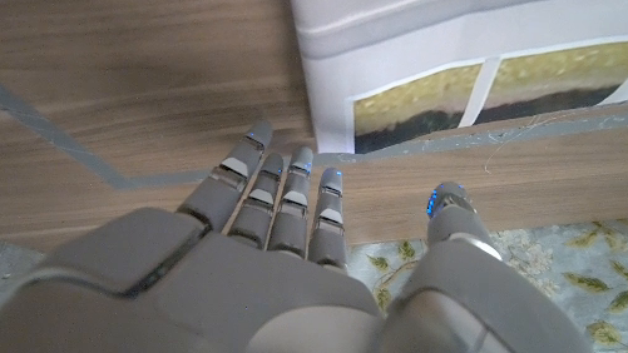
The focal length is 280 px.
What's the camera depth reading for pixel column 139, row 39 in m?
Looks like 0.148 m.
What's the camera depth reading for pixel column 176, row 60 in m?
Looks like 0.159 m.
What's the camera depth reading for pixel column 247, row 1 in m?
Looks like 0.137 m.
